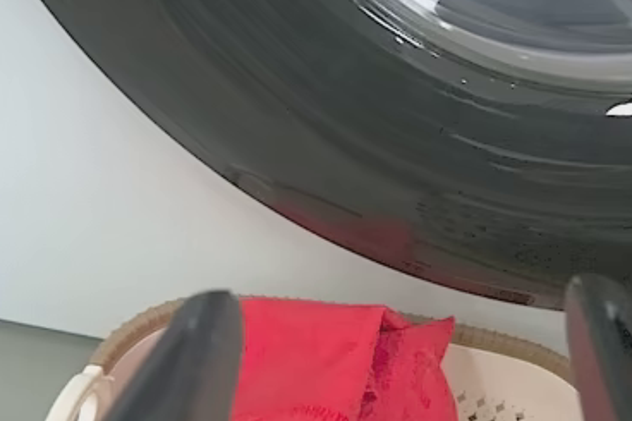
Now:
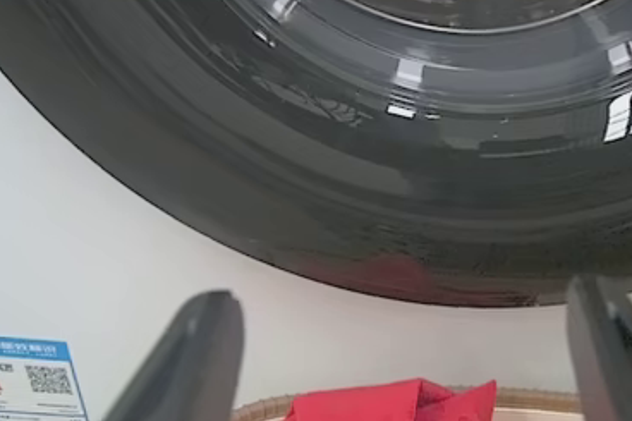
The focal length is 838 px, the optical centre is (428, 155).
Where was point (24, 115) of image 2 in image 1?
out of view
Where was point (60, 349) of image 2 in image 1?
out of view
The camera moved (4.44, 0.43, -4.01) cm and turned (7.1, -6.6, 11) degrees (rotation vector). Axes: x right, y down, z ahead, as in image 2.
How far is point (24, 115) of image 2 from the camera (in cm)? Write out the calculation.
In image 1: out of view, so can't triangulate
Depth ≈ 38.5 cm
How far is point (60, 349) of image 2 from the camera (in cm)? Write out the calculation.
In image 1: out of view, so can't triangulate
Depth ≈ 47.8 cm
